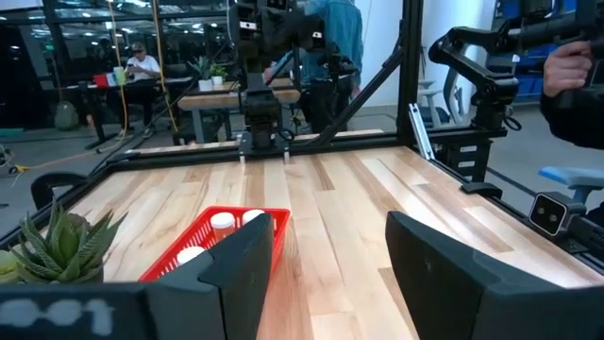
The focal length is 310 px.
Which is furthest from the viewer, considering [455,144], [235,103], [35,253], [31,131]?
[31,131]

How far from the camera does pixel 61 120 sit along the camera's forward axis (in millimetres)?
4102

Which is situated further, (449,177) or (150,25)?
(150,25)

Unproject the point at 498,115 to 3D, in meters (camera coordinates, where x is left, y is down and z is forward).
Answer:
(-0.526, -0.157, 0.820)

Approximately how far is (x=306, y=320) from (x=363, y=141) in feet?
1.911

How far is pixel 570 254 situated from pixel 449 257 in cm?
42.9

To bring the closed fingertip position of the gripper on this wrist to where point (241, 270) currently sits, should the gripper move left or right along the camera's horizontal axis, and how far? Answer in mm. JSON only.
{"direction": "left", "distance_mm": 25}

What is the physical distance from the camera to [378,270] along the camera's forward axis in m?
0.362

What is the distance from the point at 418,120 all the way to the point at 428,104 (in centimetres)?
258.4

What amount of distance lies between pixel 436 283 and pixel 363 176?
1.842 ft

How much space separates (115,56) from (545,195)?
15.370ft

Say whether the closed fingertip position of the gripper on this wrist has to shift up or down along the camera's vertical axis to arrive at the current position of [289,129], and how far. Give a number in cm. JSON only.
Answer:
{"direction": "up", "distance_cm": 13.3}

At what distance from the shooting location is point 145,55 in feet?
12.473

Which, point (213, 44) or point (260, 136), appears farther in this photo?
point (213, 44)

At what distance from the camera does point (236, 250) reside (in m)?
0.076

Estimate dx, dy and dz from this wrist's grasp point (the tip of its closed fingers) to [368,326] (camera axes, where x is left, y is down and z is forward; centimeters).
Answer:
(-5.2, 12.8, 18.4)

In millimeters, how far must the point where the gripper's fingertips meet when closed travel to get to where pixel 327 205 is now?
411

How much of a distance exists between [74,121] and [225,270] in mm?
5235

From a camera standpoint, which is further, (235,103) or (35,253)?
(235,103)

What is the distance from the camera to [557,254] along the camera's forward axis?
37.3 centimetres

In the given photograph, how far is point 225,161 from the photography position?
0.753 meters

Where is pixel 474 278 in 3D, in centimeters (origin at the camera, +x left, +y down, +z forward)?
(-3.4, 2.1, 6.0)

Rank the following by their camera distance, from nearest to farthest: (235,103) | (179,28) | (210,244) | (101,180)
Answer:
1. (210,244)
2. (101,180)
3. (235,103)
4. (179,28)

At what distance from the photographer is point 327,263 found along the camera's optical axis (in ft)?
1.243

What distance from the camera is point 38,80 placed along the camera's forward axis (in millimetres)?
3929

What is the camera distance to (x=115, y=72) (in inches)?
144.91

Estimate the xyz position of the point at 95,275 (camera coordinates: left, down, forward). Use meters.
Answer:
(0.202, 0.098, 0.293)
